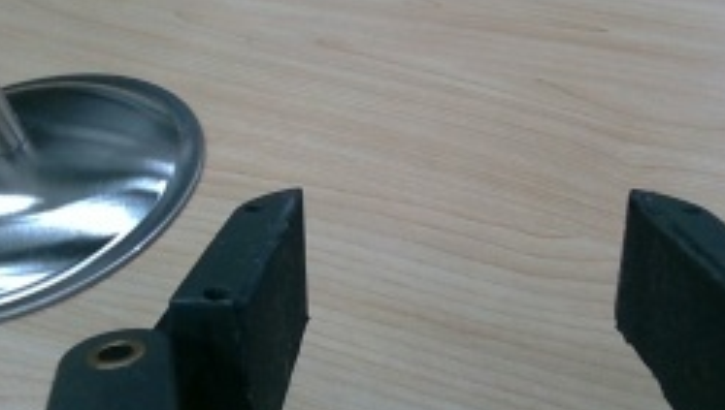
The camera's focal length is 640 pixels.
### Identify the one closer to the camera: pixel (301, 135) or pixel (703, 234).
pixel (703, 234)

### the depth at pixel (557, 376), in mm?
189

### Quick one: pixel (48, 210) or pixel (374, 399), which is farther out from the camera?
pixel (48, 210)

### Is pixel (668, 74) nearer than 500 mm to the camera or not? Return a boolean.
true

